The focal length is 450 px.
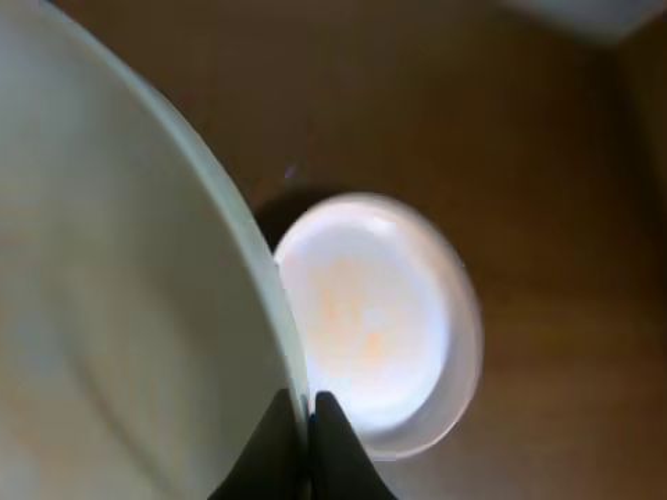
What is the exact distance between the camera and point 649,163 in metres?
0.628

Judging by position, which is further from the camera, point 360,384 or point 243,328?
point 360,384

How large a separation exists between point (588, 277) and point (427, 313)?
0.744 feet

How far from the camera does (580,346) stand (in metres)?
0.450

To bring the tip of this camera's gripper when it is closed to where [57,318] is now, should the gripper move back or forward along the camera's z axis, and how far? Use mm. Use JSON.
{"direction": "forward", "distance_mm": 23}

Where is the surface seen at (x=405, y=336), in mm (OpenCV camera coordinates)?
(55, 67, 353)

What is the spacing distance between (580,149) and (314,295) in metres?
0.415

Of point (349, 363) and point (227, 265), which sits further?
point (349, 363)

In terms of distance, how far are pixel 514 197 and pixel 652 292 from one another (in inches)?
8.59

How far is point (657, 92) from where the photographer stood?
0.668 m

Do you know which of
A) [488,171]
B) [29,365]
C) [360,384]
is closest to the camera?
[29,365]

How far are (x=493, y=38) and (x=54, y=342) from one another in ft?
1.860

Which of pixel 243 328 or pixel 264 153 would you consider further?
pixel 264 153

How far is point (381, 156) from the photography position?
1.313ft

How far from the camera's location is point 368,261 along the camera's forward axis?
1.157 feet

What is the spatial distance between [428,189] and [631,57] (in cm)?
51.2

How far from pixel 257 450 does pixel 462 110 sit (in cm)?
46.2

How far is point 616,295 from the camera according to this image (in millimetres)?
502

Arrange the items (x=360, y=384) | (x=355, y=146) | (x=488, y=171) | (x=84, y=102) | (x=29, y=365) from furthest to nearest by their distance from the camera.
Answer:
1. (x=488, y=171)
2. (x=355, y=146)
3. (x=360, y=384)
4. (x=29, y=365)
5. (x=84, y=102)

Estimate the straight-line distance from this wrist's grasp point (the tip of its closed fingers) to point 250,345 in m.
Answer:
0.019

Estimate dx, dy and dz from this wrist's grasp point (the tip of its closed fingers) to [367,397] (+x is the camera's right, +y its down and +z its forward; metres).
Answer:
(0.030, 0.070, 0.227)

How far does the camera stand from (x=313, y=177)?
1.179ft

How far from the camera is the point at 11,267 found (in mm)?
117

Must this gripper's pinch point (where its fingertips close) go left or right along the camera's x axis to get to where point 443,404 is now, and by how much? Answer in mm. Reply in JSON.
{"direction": "right", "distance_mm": 90}

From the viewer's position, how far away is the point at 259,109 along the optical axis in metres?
0.353

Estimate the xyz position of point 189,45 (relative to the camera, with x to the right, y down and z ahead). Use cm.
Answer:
(-11.1, -15.9, 34.0)

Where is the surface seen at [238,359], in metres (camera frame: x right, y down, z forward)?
(-0.022, 0.026, 0.105)
